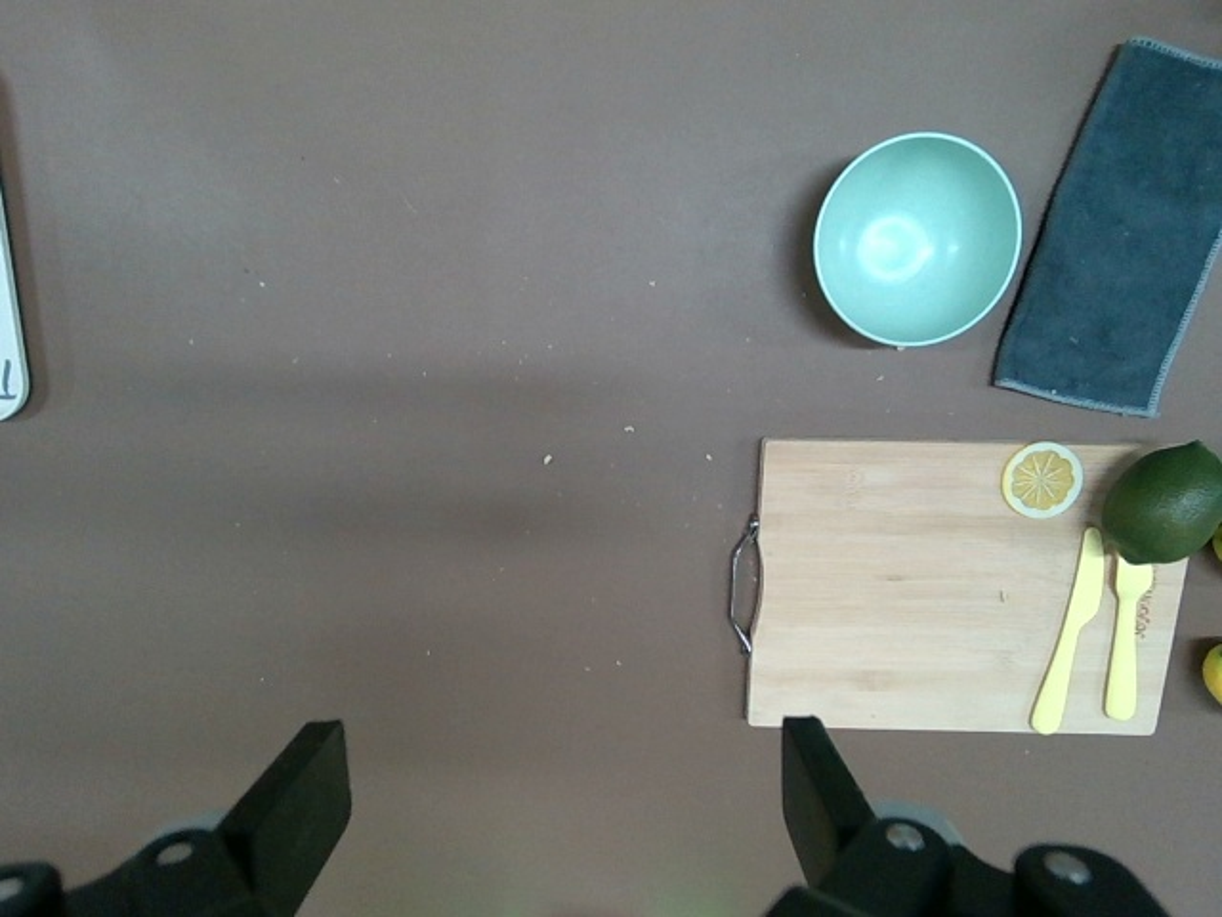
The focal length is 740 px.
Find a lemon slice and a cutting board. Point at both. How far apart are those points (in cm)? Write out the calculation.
Lemon slice: at (1041, 478), depth ≈ 54.5 cm
Cutting board: at (913, 597), depth ≈ 57.2 cm
Offset in the image plane ≈ 12.6 cm
Depth offset = 57.2 - 54.5 = 2.7 cm
Distance = sqrt(offset in the image plane^2 + depth offset^2) = sqrt(12.6^2 + 2.7^2) = 12.9 cm
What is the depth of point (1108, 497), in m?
0.528
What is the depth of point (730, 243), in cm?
53.1
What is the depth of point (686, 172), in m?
0.522
